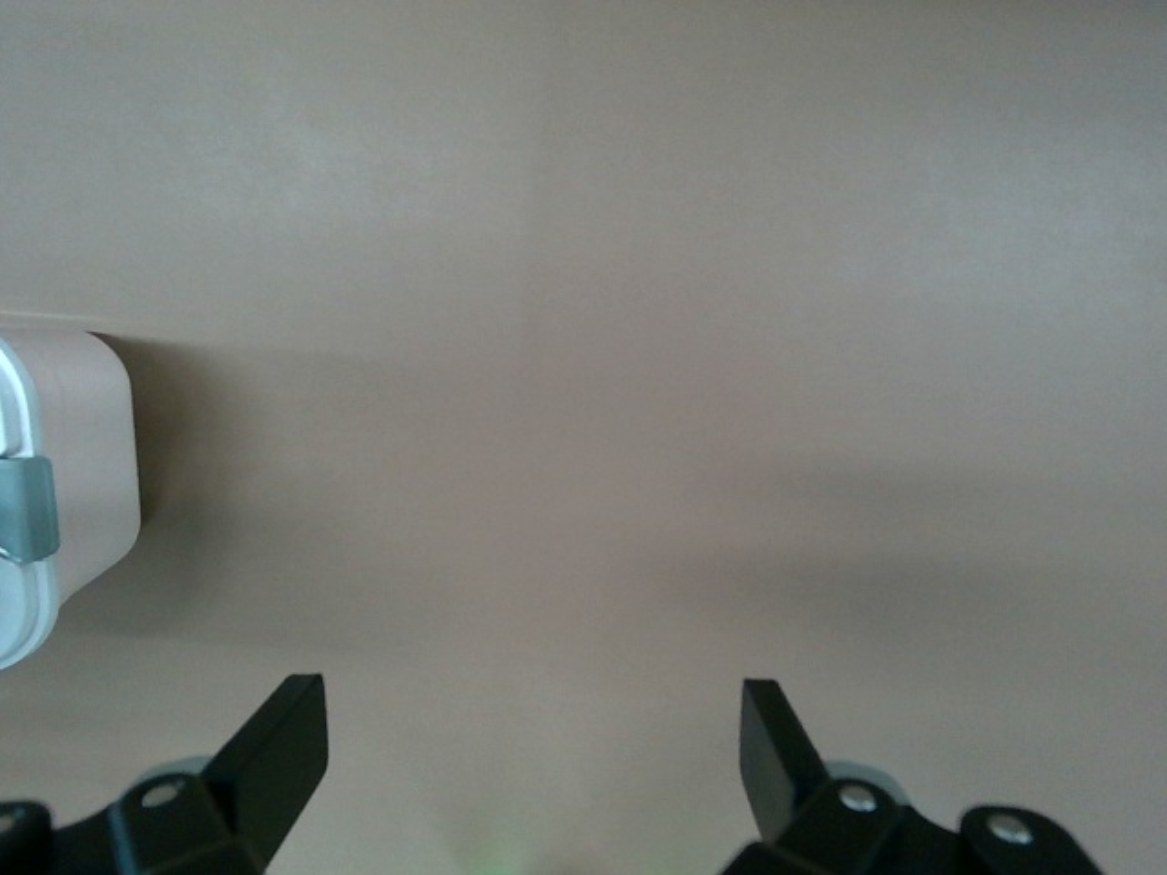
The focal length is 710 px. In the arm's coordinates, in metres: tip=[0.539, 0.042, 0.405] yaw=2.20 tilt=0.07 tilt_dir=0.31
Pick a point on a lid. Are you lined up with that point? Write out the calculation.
Lid: pixel (30, 538)
Going straight down, the gripper lands at: (580, 421)
Gap right in the image: about -0.328 m
Gap up in the image: about -0.041 m
Image right, in the arm's axes = (cos(yaw), sin(yaw)) = (cos(2.20), sin(2.20)) = (-0.589, 0.808)
Image up, in the arm's axes = (-sin(yaw), cos(yaw)) = (-0.808, -0.589)
Move = gap right * image right + gap up * image up = -0.328 * (-0.589, 0.808) + (-0.041) * (-0.808, -0.589) = (0.226, -0.241) m
Target = tip + move = (0.539, 0.042) + (0.226, -0.241) = (0.765, -0.199) m
Distance to move = sqrt(0.226^2 + (-0.241)^2) = 0.330 m
Lined up (within 0.02 m)? 0.330 >= 0.02, so no
